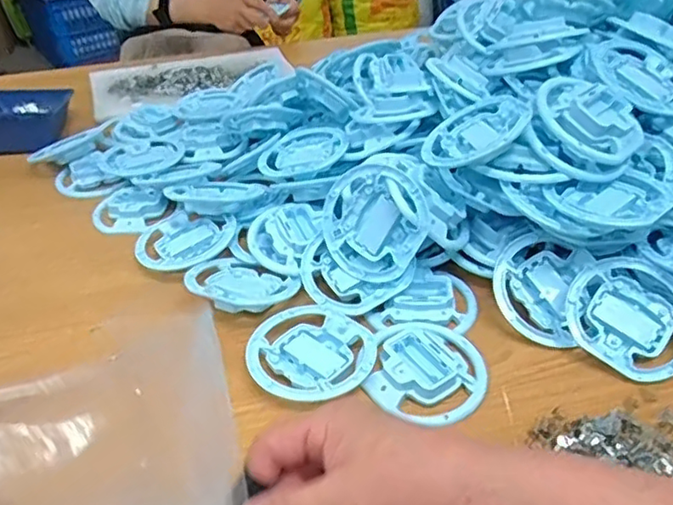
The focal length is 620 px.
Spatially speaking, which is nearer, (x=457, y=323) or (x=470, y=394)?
(x=470, y=394)

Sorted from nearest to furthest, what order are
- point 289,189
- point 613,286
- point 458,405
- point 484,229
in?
point 458,405 → point 613,286 → point 484,229 → point 289,189

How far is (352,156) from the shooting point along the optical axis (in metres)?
0.69

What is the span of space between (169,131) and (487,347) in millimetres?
543

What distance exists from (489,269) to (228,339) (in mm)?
252

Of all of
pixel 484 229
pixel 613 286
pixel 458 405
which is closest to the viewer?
pixel 458 405

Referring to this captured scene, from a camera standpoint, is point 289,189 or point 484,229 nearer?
point 484,229

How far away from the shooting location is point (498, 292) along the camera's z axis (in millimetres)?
560

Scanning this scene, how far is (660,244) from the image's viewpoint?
0.58m

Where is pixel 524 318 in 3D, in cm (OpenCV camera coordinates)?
(16.7, 5.8, 54.9)

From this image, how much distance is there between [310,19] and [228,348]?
2347mm

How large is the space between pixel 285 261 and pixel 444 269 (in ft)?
0.52

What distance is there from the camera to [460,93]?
66.3cm

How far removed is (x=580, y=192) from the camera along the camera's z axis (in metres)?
0.56

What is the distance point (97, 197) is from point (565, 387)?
0.58 m

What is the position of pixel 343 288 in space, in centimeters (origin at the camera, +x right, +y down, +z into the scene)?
(0.7, 3.4, 58.5)

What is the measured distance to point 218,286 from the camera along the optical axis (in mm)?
580

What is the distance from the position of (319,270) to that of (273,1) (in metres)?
0.82

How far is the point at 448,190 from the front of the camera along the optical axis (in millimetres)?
584

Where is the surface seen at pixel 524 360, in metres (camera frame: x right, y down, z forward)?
(0.161, 0.092, 0.531)

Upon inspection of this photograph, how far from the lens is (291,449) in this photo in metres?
0.33

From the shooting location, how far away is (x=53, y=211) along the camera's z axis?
76.1 centimetres

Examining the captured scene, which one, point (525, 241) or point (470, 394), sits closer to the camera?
point (470, 394)
